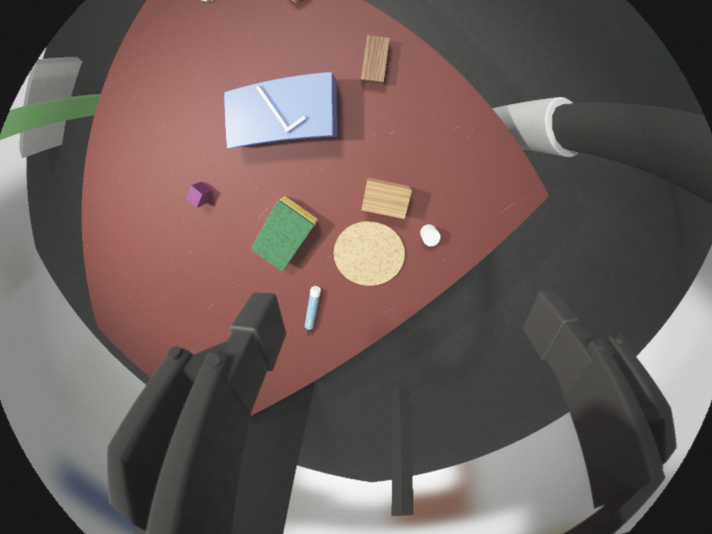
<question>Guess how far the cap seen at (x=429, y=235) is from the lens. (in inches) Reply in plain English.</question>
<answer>From the lens, the cap seen at (x=429, y=235) is about 11.8 inches away.</answer>
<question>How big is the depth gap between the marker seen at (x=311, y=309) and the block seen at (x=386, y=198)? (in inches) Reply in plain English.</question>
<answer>The marker seen at (x=311, y=309) is farther from the camera than the block seen at (x=386, y=198) by 4.3 inches.</answer>
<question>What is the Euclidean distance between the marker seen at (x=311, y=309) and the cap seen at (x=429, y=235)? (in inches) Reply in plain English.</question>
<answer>The Euclidean distance from the marker seen at (x=311, y=309) to the cap seen at (x=429, y=235) measures 8.6 inches.</answer>
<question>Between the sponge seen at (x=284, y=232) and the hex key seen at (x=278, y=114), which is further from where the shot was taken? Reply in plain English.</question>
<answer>For the hex key seen at (x=278, y=114) versus the sponge seen at (x=284, y=232), the deeper object is the sponge.</answer>
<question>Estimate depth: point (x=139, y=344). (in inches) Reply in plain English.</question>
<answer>Along the camera's viewing axis, point (x=139, y=344) is 23.0 inches out.</answer>
